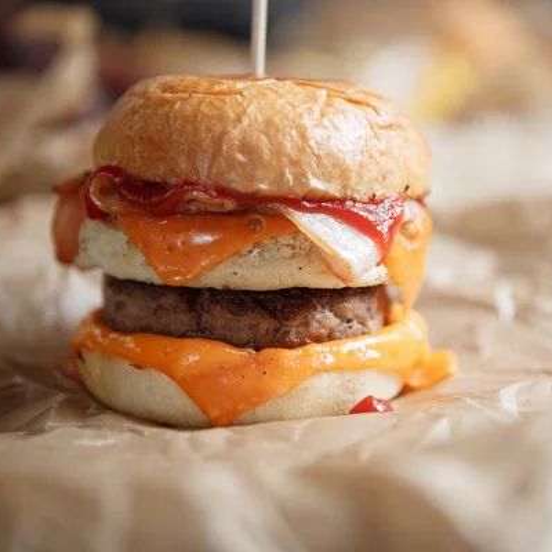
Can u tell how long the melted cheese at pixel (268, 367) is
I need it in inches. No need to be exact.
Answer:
Maybe 5 in.
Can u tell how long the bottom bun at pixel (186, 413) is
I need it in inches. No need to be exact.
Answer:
Maybe 4 in.
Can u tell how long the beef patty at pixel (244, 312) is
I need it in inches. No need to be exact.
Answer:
Maybe 3 in.
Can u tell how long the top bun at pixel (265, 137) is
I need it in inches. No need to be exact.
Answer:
Maybe 4 in.
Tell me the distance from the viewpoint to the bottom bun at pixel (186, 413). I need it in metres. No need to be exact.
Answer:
0.39 m.
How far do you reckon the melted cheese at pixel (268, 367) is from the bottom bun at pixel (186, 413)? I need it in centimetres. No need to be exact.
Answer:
About 3 cm, straight-line.
